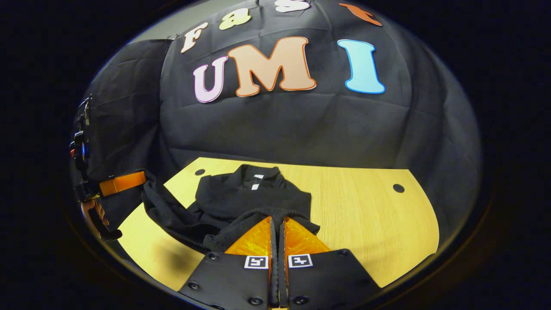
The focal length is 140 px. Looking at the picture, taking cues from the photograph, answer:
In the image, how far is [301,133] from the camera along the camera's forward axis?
55.9cm

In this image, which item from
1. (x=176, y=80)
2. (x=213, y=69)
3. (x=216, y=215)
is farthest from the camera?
(x=176, y=80)

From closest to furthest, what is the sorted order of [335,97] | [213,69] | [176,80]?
[335,97] < [213,69] < [176,80]

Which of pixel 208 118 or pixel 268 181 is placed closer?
pixel 268 181

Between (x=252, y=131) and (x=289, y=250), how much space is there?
0.616 metres

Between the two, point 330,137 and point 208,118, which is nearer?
point 330,137

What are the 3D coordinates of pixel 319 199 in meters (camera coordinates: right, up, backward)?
(0.138, -0.101, -0.388)

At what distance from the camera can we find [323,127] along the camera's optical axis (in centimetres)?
51.3

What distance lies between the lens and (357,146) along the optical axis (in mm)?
490

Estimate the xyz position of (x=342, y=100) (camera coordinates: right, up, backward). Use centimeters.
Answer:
(26.6, 28.9, -42.8)

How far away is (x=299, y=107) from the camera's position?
0.505m

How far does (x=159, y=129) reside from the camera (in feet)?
2.772

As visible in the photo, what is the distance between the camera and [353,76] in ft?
1.163

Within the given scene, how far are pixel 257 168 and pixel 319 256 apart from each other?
1.714 ft

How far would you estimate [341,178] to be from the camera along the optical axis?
1.518ft

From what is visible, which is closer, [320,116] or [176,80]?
[320,116]

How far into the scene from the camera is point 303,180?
0.483 m

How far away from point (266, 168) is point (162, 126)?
98.6cm

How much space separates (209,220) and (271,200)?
0.188 meters

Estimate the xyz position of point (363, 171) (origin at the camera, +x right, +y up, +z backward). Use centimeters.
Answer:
(36.3, -1.3, -47.9)

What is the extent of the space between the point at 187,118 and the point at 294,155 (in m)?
0.689

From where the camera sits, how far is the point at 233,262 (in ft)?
0.197

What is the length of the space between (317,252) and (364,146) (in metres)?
0.553
